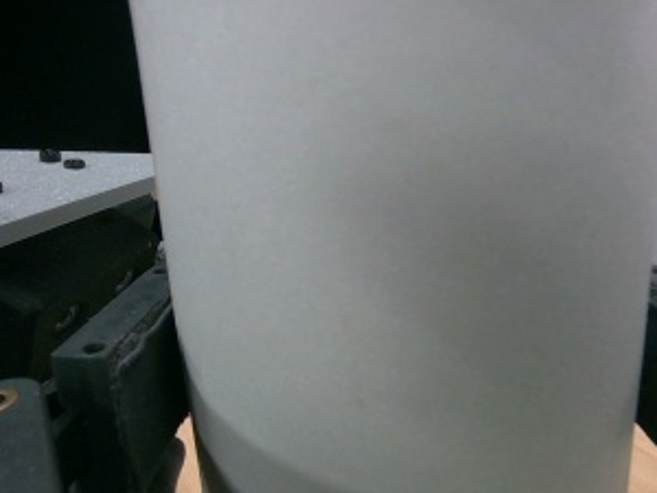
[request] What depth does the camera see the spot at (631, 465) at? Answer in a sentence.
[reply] The photo places the spot at (631, 465) at a depth of 36.4 cm.
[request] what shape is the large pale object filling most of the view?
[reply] roughly cylindrical, tapering towards the bottom
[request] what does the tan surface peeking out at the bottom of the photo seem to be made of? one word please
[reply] wood
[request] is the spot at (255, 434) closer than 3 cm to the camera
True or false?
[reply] False.
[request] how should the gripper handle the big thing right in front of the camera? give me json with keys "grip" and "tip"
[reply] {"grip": "close evenly on both sides", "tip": "squeeze gently and keep it upright in case it's hollow or has something in it"}
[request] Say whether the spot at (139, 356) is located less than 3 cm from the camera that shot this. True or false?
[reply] False.
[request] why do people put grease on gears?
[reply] it cuts down friction and wear so the gears run smoothly and last longer.
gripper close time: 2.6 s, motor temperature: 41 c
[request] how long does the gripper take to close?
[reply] 2.6 s
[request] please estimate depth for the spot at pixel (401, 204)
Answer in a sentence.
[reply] From the viewpoint of this photo, the spot at pixel (401, 204) is 5.0 cm away.
